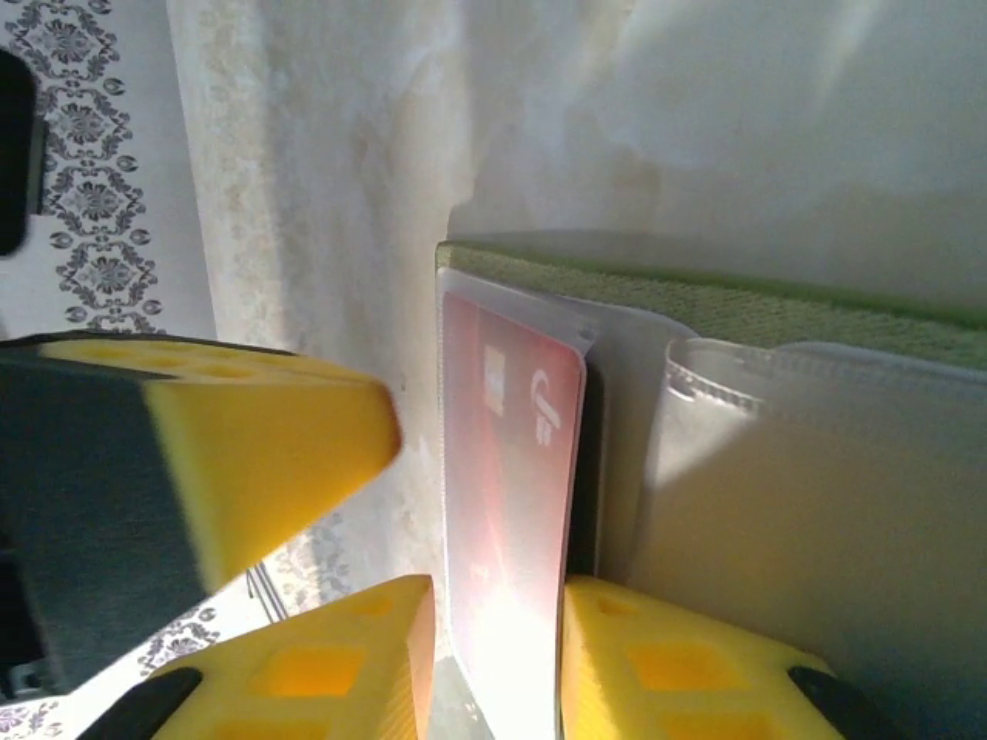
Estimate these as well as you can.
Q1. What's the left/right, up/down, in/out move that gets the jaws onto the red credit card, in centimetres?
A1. The fingertips need to go 0.3 centimeters right, 2.7 centimeters up and 2.4 centimeters forward.

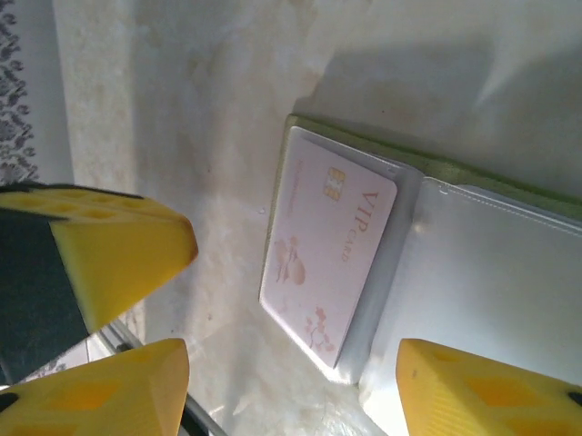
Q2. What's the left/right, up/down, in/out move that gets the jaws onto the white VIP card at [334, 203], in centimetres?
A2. The fingertips need to go 1.6 centimeters right, 1.8 centimeters up and 5.9 centimeters forward.

